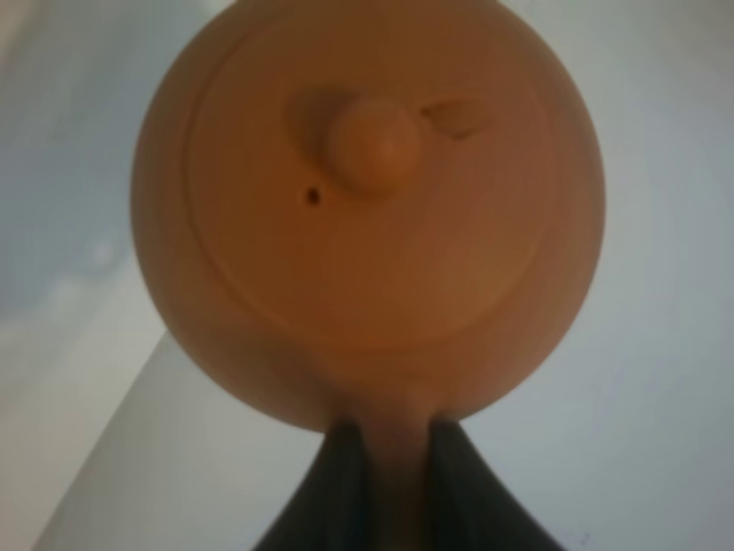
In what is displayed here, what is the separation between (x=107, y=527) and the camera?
1.233 ft

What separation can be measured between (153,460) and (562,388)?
8.85 inches

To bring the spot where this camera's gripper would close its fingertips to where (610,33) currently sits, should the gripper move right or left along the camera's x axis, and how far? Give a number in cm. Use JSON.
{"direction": "right", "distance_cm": 11.6}

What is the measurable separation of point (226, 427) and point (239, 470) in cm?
2.3

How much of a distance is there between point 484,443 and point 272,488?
0.387ft

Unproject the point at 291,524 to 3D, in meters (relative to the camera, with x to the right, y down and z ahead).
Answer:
(-0.009, 0.030, 0.085)

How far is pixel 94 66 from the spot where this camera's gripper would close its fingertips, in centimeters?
17.3

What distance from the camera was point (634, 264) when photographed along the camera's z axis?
372mm

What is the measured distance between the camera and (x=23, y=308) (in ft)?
0.84

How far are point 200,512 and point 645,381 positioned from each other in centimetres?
24.8

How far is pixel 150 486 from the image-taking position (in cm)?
37.3

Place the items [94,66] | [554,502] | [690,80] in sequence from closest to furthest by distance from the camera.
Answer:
[94,66] < [690,80] < [554,502]

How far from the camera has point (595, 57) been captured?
1.145 ft

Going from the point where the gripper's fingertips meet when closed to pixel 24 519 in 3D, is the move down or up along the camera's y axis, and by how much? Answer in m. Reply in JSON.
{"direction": "down", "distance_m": 0.082}

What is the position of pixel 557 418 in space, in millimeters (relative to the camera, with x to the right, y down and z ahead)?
(104, 79, 390)

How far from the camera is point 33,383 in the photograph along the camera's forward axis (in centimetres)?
28.3

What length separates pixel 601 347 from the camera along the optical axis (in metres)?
0.38

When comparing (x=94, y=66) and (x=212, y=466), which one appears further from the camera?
(x=212, y=466)

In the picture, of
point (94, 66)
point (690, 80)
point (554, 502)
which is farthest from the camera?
point (554, 502)

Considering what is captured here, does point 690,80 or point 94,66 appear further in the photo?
point 690,80

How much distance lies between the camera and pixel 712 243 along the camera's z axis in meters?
0.36

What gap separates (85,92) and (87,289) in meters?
0.09

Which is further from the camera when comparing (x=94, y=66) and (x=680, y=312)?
(x=680, y=312)

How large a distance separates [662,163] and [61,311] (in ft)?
0.96

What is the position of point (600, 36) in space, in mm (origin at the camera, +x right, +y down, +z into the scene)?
(113, -118, 347)

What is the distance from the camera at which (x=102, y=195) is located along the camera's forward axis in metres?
0.26

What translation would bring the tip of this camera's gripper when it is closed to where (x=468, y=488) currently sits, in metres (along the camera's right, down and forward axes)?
(0.010, -0.002, -0.028)
